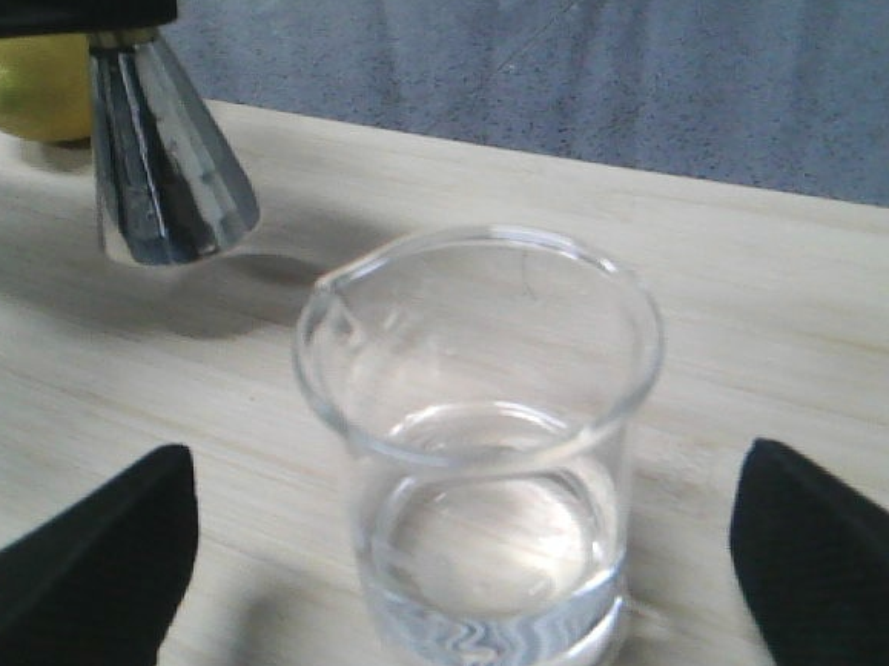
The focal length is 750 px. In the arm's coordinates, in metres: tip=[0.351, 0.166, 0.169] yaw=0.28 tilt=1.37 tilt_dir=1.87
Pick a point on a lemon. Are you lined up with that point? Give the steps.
Lemon: pixel (34, 75)
Going straight down, the gripper lands at: (495, 594)
Error right in the image ≈ -0.148 m
Error up in the image ≈ 0.179 m
Image right, in the arm's axes = (cos(yaw), sin(yaw)) = (cos(0.28), sin(0.28)) = (0.961, 0.276)
Image up, in the arm's axes = (-sin(yaw), cos(yaw)) = (-0.276, 0.961)
Move = error right * image right + error up * image up = -0.148 * (0.961, 0.276) + 0.179 * (-0.276, 0.961) = (-0.192, 0.131) m
Target = tip + move = (0.351, 0.166) + (-0.192, 0.131) = (0.159, 0.297) m
Distance to move = sqrt((-0.192)^2 + 0.131^2) = 0.232 m
Lined up (within 0.02 m)? 0.232 >= 0.02, so no
